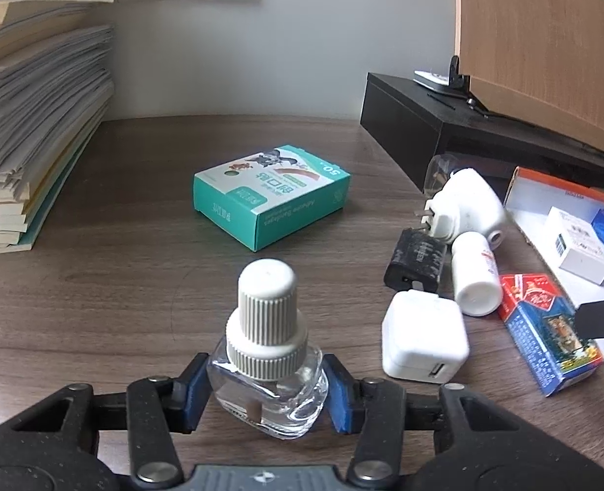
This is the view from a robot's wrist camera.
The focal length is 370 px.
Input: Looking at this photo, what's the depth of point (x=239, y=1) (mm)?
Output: 387 millimetres
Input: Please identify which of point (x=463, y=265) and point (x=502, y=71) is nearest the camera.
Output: point (x=463, y=265)
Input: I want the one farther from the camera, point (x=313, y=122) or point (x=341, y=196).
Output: point (x=313, y=122)
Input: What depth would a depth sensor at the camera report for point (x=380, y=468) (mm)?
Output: 59 millimetres
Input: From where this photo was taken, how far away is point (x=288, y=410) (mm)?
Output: 118 millimetres
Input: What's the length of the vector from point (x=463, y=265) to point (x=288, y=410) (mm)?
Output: 159 millimetres
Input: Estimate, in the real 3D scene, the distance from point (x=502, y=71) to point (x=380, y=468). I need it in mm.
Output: 457 millimetres
